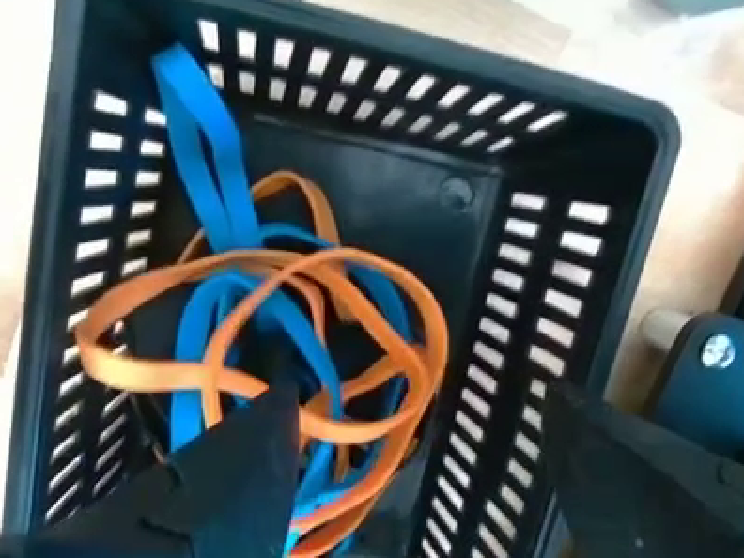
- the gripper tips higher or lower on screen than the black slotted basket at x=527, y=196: Lower
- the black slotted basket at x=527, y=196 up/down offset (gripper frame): Up by 27 millimeters
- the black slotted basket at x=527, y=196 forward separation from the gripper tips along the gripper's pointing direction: 61 millimeters
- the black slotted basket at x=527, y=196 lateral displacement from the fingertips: Right by 29 millimeters
